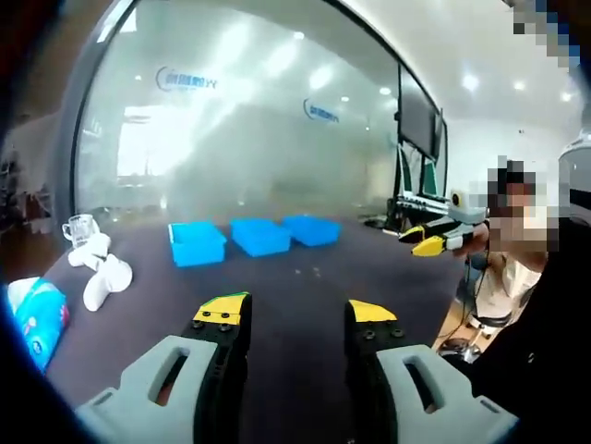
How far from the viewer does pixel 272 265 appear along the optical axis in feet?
1.367

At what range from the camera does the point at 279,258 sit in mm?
454

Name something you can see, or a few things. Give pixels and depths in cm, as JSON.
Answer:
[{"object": "dark table", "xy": [305, 305], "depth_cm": 27.9}]

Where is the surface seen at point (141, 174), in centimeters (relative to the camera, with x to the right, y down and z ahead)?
(-52.0, -13.6, 47.1)

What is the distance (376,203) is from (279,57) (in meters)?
1.128

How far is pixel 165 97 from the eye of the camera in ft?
1.474

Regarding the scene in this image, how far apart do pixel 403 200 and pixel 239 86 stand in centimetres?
85.5

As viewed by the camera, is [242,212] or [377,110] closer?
[242,212]

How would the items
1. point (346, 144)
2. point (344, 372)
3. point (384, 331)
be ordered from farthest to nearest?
point (346, 144) > point (344, 372) > point (384, 331)

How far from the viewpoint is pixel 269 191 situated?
2.612ft

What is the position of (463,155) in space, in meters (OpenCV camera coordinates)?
(2.880, -1.061, 2.427)

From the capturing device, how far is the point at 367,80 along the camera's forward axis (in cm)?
104.4

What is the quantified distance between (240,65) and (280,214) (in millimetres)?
667

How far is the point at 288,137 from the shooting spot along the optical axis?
2.617ft

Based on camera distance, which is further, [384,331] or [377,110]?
[377,110]

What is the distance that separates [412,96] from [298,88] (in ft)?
1.889

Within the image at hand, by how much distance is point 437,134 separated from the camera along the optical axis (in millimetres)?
1004

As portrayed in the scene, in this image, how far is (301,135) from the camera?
838mm
